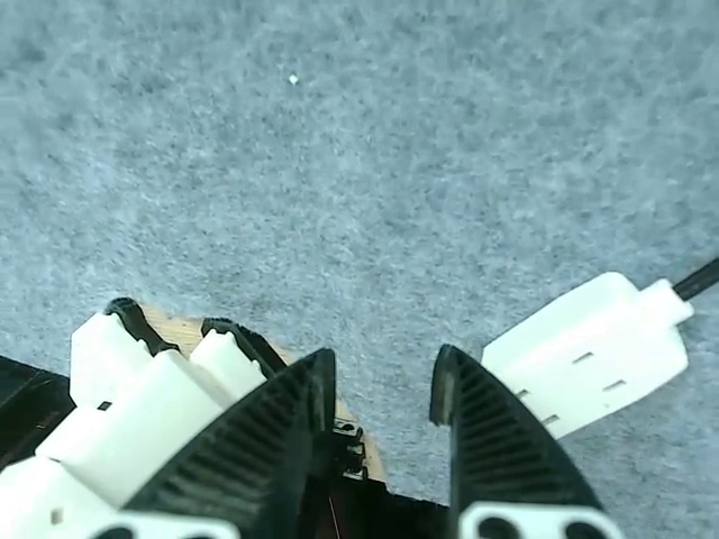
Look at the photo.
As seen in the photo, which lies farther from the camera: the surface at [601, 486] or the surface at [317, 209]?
the surface at [601, 486]
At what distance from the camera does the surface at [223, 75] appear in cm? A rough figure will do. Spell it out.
fourteen centimetres
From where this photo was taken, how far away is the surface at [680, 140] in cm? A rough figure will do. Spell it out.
twelve centimetres
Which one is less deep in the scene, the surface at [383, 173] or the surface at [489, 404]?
the surface at [489, 404]
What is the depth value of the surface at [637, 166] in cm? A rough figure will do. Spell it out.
twelve centimetres
